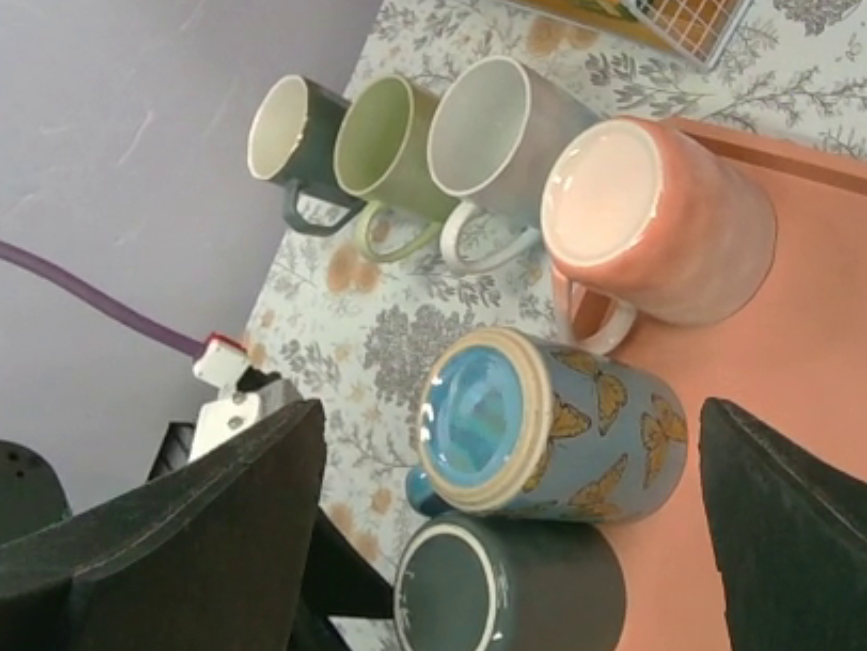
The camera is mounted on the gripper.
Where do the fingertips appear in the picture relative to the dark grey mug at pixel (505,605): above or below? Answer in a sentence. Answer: The fingertips appear above the dark grey mug at pixel (505,605) in the picture.
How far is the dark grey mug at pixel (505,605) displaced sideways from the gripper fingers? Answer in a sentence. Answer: The side-to-side move that centers the gripper on the dark grey mug at pixel (505,605) is 5 millimeters to the left.
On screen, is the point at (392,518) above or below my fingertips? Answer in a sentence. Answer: In the photo, the point at (392,518) is below the fingertips.
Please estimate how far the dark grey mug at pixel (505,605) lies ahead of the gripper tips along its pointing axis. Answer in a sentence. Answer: Counting only the direction the gripper points, the dark grey mug at pixel (505,605) is ahead of the jaw tips by 59 millimeters.
